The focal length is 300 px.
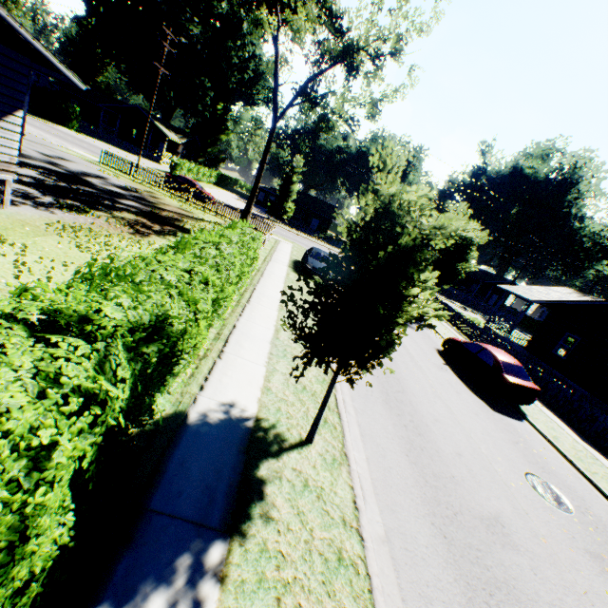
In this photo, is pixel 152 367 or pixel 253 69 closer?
pixel 152 367

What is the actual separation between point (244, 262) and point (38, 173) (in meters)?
13.7

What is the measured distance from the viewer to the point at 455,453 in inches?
307

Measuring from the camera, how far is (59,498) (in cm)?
223

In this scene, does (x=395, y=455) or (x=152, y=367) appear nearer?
(x=152, y=367)

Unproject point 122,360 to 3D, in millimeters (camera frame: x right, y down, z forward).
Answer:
(-1636, 508, 2734)

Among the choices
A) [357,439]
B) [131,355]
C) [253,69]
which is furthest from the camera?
[253,69]

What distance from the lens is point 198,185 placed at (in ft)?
95.0

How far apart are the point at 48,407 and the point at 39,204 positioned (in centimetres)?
1303

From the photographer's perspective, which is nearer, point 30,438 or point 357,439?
point 30,438

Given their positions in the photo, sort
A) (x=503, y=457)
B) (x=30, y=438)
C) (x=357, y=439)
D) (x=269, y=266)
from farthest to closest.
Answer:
(x=269, y=266)
(x=503, y=457)
(x=357, y=439)
(x=30, y=438)

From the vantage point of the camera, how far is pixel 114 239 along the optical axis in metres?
11.4

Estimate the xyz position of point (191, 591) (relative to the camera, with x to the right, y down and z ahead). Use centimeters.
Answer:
(-117, 297, 315)

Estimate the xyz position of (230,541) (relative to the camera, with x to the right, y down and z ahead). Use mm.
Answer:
(-901, 2899, 3719)

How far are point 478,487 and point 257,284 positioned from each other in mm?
10156

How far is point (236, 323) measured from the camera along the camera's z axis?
29.8ft

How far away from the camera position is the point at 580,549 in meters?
6.45

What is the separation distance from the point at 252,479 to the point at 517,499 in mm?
6600

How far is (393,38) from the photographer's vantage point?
70.9 feet

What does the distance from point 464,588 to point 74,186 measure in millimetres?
20935

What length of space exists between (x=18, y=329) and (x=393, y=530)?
5.73m

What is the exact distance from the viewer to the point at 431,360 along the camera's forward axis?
14.2 metres

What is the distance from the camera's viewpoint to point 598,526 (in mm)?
7516
